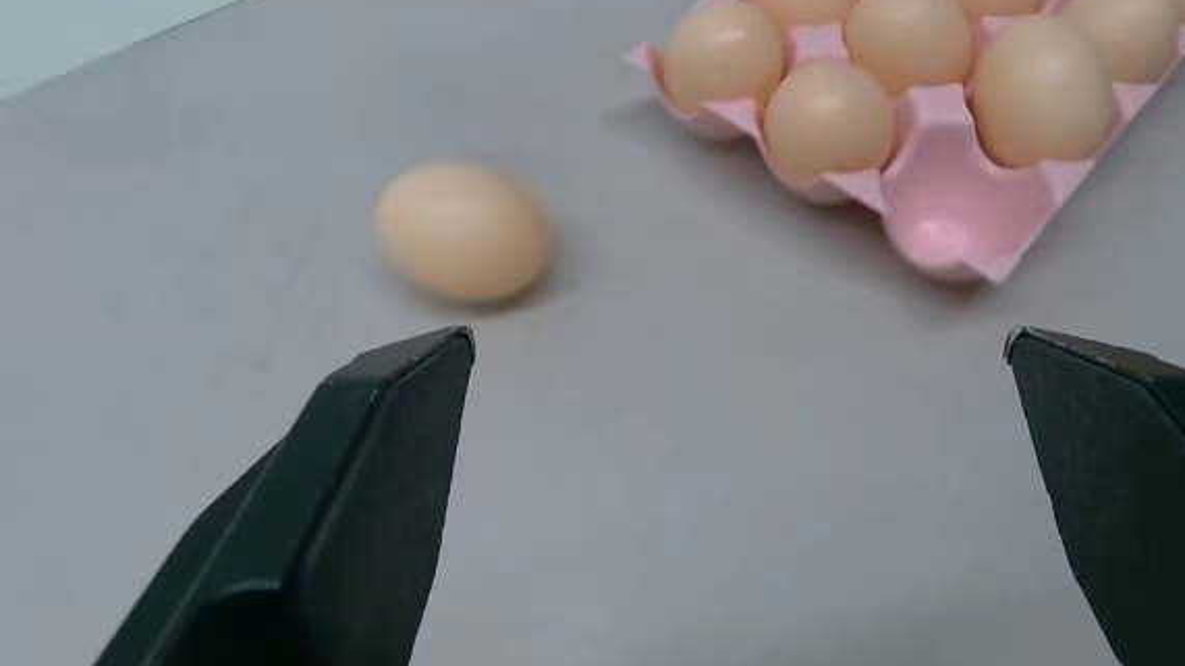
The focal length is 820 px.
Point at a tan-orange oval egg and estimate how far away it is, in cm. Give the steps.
Position in the image: (1044, 100)
Endpoints: (972, 104), (1108, 76)
Size in the image = sqrt((1108 - 972)^2 + (104 - 76)^2) = 139 px
True size: about 3.8 cm
Depth = focal length * true size / size in the image = 820 * 3.8 / 139 = 22.4 cm
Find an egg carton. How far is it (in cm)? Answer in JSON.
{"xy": [961, 214], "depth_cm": 24.9}
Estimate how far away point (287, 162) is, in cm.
26.5
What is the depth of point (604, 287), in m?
0.239
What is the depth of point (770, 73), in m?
0.248
